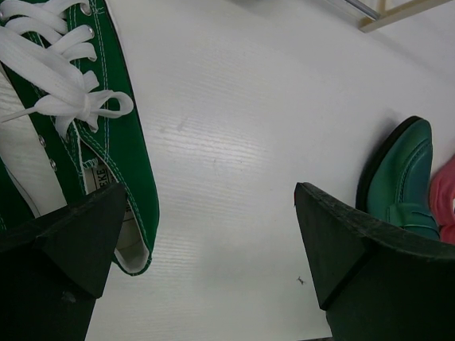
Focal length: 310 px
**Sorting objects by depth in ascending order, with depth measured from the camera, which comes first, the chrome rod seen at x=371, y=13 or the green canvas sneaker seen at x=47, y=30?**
the green canvas sneaker

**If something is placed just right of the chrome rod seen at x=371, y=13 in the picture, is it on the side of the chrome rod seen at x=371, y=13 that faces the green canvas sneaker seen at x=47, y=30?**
no

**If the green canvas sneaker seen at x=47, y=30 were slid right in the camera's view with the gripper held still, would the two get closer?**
yes

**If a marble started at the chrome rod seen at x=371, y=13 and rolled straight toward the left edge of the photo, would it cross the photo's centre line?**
yes

